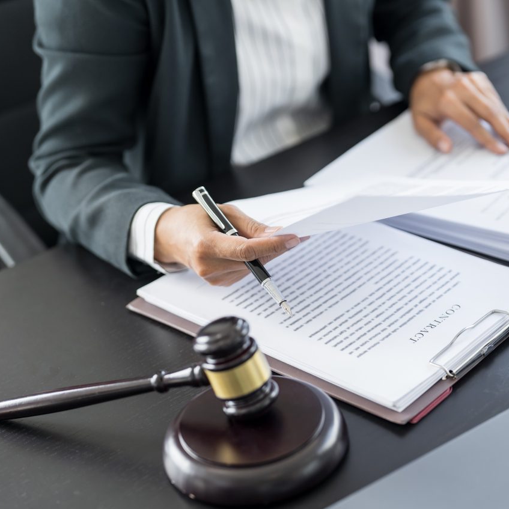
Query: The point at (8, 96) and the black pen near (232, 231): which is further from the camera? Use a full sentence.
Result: Looking at the point at (8, 96) and the black pen near (232, 231), the one further back is the point at (8, 96).
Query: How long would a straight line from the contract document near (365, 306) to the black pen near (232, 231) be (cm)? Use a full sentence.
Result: The actual distance between the contract document near (365, 306) and the black pen near (232, 231) is close to 12.3 centimeters.
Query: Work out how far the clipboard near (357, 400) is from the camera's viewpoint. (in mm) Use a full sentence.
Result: The clipboard near (357, 400) has a depth from the camera of 799 millimeters.
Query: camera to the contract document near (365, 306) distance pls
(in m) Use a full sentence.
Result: In camera coordinates, the contract document near (365, 306) has a depth of 0.883 meters.
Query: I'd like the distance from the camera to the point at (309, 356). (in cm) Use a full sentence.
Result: The distance between the lens and the point at (309, 356) is 83.3 centimeters.
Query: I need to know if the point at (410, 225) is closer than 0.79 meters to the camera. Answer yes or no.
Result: no
